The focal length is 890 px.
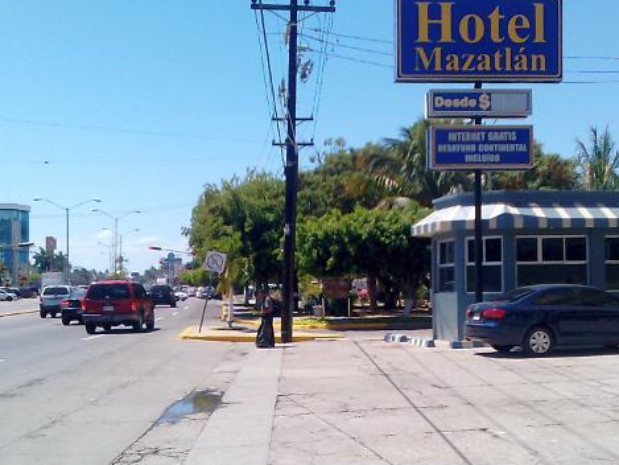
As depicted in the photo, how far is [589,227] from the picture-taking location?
23.7 meters

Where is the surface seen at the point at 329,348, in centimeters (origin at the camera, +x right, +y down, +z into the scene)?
(55, 320, 2467)

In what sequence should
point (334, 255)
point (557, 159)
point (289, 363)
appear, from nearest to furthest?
point (289, 363) < point (334, 255) < point (557, 159)

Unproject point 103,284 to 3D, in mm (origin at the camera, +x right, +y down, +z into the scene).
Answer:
(-7623, 1940, 33555)

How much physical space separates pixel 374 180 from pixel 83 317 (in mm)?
16077

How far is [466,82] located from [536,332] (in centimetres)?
800

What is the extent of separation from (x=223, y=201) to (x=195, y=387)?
29.3 meters

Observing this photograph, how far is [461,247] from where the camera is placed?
965 inches

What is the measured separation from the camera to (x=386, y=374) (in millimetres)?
17039

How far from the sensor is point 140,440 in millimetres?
10935

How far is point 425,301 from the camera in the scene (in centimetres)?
5275

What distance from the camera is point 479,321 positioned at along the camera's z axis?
1961cm

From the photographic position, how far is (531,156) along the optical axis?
78.2ft

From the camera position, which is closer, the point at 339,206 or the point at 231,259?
the point at 231,259

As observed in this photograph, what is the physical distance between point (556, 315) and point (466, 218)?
17.1 feet

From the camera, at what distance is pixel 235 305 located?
67.2 meters

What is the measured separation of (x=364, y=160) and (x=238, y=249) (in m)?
10.4

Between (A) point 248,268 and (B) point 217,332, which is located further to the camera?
(A) point 248,268

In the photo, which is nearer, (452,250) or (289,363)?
(289,363)

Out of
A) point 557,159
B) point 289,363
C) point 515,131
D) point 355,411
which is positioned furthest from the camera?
point 557,159

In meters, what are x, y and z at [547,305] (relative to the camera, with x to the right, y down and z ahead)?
(5.25, 1.62, 19.44)

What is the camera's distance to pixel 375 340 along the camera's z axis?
28.2 meters

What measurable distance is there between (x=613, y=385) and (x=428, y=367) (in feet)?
14.7
